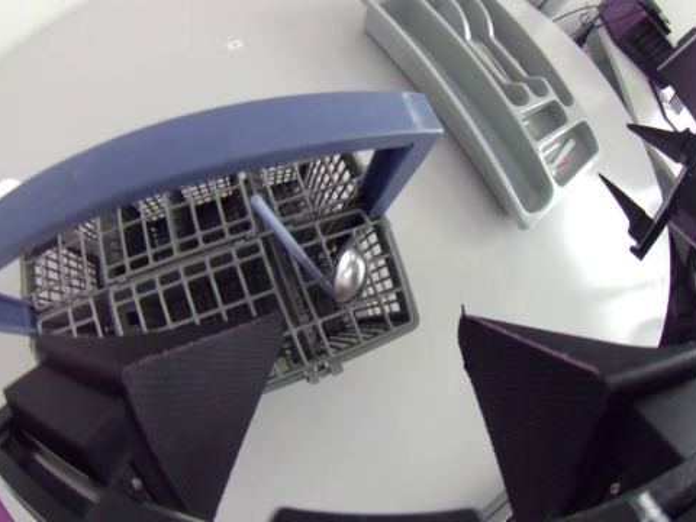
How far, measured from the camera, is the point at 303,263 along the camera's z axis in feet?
0.50

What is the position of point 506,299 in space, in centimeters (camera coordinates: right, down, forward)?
(17.1, 4.4, 32.7)

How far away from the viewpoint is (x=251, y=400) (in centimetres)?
9.1

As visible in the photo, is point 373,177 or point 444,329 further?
point 444,329

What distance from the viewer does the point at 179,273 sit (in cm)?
15.0

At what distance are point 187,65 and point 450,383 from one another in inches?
17.45

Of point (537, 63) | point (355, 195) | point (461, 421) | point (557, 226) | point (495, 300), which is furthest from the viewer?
point (537, 63)

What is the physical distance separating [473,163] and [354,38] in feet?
0.74

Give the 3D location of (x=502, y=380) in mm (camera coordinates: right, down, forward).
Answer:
(38, 31, 72)

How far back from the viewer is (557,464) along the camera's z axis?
4.6 cm

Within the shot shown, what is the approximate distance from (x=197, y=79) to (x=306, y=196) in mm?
255

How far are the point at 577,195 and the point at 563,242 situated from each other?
9.9 cm

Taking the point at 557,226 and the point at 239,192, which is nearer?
the point at 239,192

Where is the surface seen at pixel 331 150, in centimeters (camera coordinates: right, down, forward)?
(-0.5, -2.8, 8.0)

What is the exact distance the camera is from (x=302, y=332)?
15.9cm

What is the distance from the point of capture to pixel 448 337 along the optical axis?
30.3cm

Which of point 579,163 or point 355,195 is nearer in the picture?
point 355,195

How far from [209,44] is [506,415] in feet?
1.43

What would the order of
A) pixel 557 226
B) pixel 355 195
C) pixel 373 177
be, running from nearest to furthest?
1. pixel 373 177
2. pixel 355 195
3. pixel 557 226

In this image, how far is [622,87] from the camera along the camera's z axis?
0.61 m

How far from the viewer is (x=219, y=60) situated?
0.31 m

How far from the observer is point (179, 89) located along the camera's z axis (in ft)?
0.95

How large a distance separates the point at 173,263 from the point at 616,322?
54.8 cm
